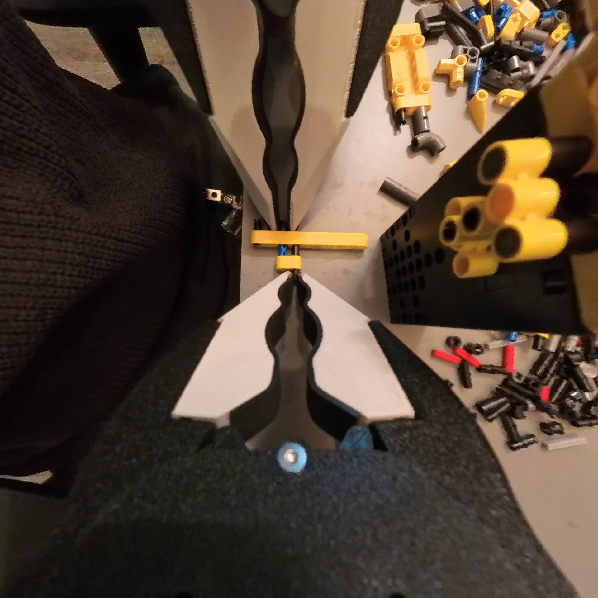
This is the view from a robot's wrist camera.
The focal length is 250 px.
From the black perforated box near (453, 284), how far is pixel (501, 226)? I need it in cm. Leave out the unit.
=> 4.7
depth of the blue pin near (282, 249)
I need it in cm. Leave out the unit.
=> 15.2
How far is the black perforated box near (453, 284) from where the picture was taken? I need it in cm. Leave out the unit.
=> 9.2
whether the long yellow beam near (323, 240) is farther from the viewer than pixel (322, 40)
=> yes
